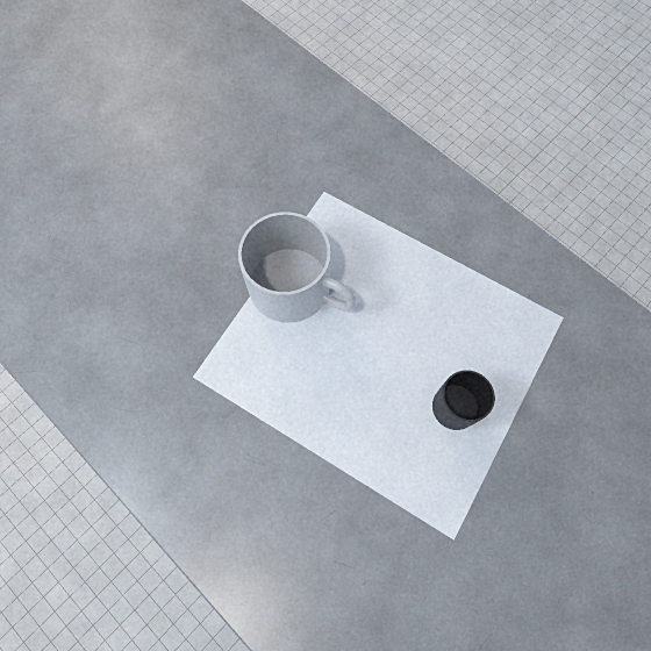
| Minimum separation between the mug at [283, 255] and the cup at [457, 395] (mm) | 113 |
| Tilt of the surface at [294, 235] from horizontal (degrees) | 90 |
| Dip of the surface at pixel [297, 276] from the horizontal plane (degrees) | 0 |
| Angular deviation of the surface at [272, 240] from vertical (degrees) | 0 |
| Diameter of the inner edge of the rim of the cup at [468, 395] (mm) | 44 |
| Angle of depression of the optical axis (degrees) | 71 |
